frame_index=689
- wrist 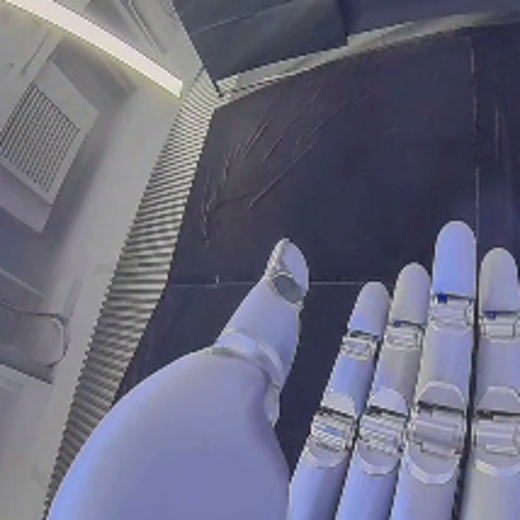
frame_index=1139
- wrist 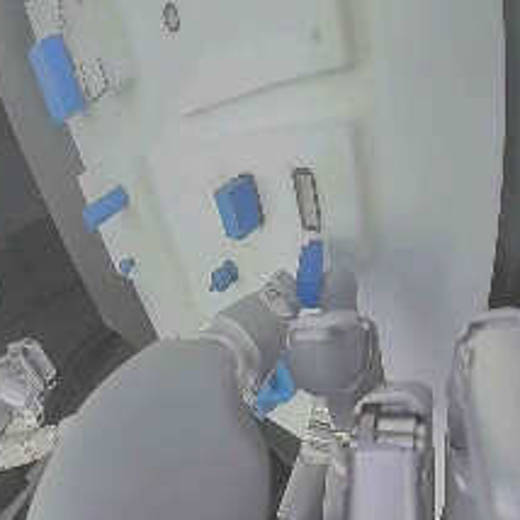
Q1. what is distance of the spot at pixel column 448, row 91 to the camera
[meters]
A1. 0.09m.

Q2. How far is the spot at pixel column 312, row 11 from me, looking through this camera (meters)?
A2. 0.11m.

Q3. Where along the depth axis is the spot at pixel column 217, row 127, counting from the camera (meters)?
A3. 0.17m.

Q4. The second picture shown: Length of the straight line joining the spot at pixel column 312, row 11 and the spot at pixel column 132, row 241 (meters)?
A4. 0.25m.

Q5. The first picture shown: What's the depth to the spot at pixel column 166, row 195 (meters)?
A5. 1.59m.

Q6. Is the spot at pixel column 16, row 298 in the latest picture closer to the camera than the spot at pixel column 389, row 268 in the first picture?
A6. No.

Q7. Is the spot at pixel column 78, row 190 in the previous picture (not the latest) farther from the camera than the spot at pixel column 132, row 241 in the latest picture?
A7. Yes.

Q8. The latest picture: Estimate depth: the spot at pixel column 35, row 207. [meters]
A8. 1.00m.

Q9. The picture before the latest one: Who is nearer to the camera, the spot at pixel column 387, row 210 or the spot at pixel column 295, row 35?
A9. The spot at pixel column 387, row 210.

